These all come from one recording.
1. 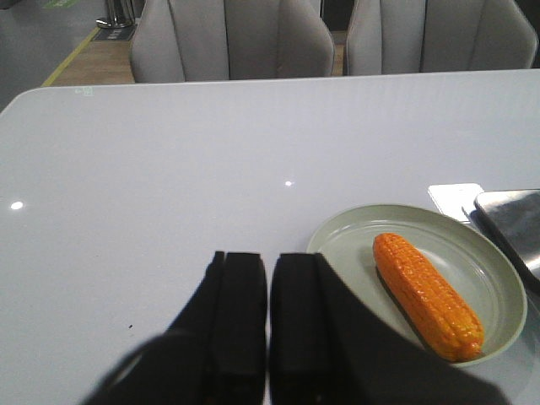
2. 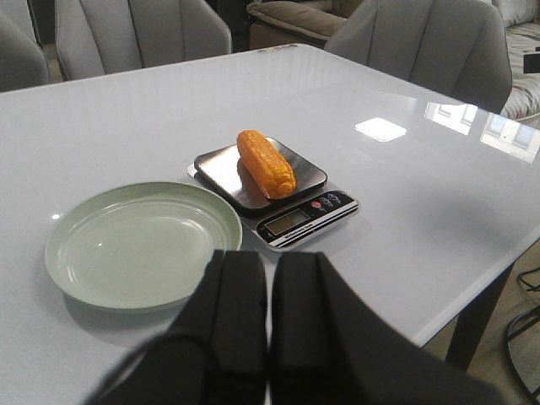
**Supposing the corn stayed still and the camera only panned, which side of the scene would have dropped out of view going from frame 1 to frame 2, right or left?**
Left.

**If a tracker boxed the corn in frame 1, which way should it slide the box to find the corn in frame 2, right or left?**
Left.

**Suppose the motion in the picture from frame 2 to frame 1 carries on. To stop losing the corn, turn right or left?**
Right.

